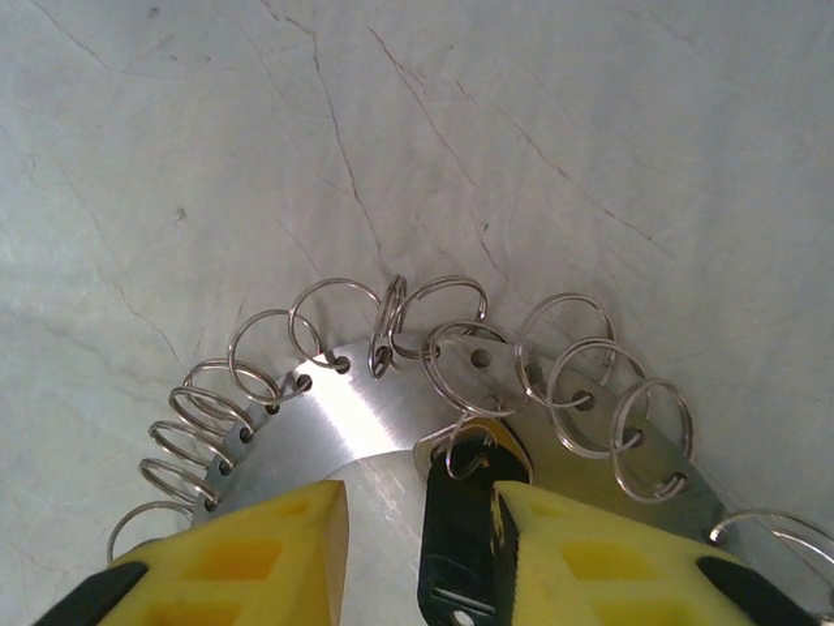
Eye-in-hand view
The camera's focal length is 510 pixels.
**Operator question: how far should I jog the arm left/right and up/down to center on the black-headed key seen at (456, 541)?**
right by 0.8 centimeters and down by 1.9 centimeters

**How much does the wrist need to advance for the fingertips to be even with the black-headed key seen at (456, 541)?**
approximately 0.9 centimeters

